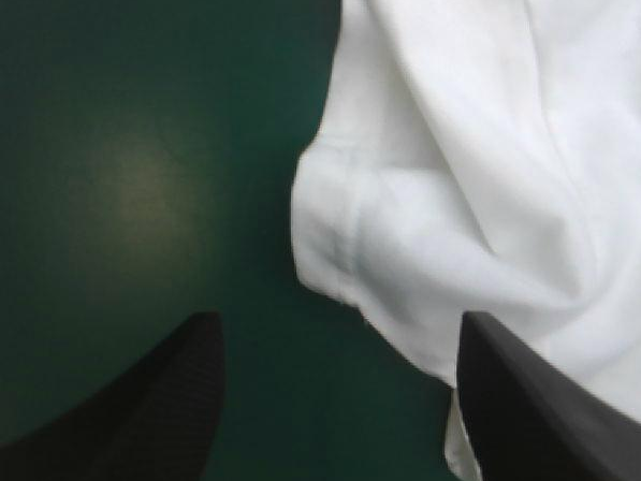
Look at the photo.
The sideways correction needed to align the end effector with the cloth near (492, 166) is 48mm right.
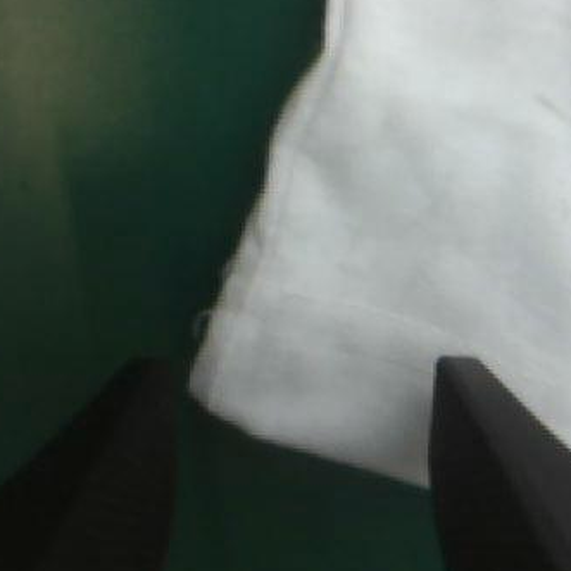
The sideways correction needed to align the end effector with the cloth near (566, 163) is 37mm right.
